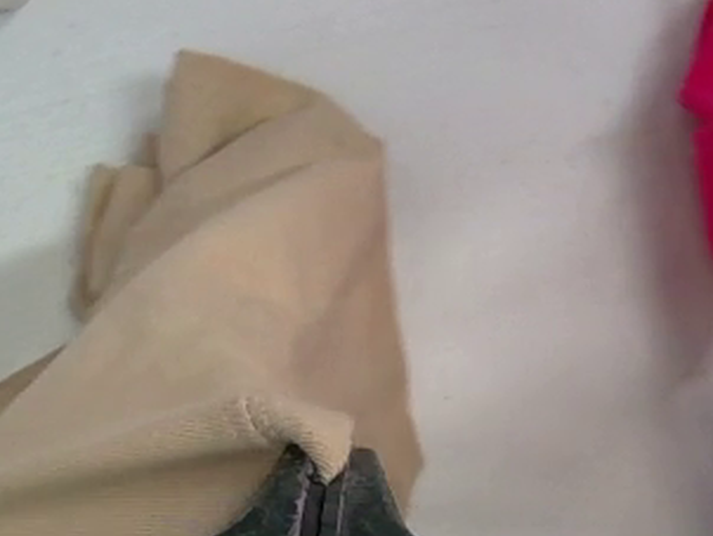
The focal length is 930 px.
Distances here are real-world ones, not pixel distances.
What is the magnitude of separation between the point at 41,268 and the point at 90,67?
0.327 feet

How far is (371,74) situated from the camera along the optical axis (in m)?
0.486

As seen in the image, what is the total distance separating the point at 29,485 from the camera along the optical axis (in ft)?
0.549

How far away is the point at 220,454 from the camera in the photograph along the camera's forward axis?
6.37 inches

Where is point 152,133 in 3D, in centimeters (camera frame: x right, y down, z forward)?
(-9.5, -6.2, 44.3)

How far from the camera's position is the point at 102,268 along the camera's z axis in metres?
0.403

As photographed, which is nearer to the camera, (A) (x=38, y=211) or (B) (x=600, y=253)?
(A) (x=38, y=211)

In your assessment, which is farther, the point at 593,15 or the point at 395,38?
the point at 593,15

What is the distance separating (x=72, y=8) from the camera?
0.448 metres

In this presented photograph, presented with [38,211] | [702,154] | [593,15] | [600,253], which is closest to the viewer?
[38,211]

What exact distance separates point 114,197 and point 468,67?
0.674 ft

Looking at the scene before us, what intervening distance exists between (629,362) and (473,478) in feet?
0.363

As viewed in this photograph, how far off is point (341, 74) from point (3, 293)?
197mm

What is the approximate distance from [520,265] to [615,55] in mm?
145

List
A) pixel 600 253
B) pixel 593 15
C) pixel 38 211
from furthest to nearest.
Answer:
pixel 593 15 → pixel 600 253 → pixel 38 211

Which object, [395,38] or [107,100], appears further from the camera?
[395,38]

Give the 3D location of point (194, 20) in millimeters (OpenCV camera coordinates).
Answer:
(-79, -120, 466)

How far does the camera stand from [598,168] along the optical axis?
0.512 meters

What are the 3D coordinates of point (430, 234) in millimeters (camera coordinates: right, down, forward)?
(38, -16, 471)

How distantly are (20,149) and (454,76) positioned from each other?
8.74 inches

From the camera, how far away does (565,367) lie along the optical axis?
47.2 centimetres

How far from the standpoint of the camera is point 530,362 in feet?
1.533

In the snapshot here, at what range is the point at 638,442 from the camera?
1.550 ft
